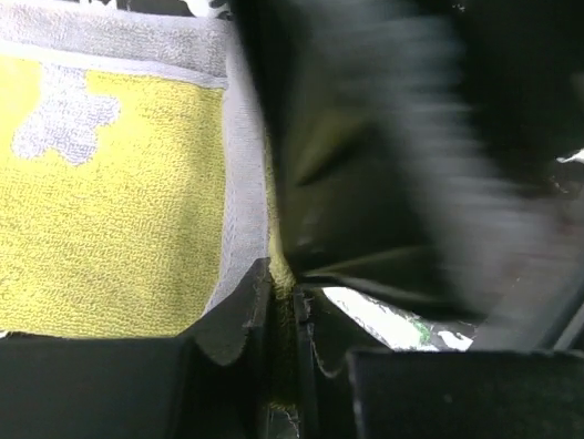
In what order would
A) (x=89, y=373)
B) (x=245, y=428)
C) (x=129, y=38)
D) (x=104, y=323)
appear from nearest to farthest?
(x=89, y=373)
(x=245, y=428)
(x=104, y=323)
(x=129, y=38)

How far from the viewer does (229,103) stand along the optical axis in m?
0.18

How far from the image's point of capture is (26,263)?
161mm

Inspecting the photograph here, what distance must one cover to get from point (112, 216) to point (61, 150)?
0.113ft

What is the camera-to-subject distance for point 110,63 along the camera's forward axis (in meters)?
0.18

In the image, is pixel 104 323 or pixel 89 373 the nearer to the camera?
pixel 89 373

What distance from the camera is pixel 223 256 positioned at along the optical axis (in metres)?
0.17

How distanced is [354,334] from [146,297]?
0.10 m

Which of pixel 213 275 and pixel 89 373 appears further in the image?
pixel 213 275

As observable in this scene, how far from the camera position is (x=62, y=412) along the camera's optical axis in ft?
0.10

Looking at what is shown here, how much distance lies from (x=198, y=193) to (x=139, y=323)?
54 millimetres

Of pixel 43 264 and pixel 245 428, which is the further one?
pixel 43 264

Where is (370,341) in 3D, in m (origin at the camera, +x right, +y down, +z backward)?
(0.015, 0.024, -0.084)

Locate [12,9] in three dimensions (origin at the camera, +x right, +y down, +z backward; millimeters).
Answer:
(-116, -87, -177)

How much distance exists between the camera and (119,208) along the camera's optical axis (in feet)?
0.55

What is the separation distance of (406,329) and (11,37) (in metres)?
0.20

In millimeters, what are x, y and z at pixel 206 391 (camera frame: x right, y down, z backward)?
(-9, 18, -46)

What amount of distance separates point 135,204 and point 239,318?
9.3cm

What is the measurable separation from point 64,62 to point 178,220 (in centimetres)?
8.3

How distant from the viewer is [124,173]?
6.70 inches

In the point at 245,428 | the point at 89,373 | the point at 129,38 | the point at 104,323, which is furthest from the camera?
the point at 129,38

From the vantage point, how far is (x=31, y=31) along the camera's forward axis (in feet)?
0.58

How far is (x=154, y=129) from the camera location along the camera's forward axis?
0.570 feet
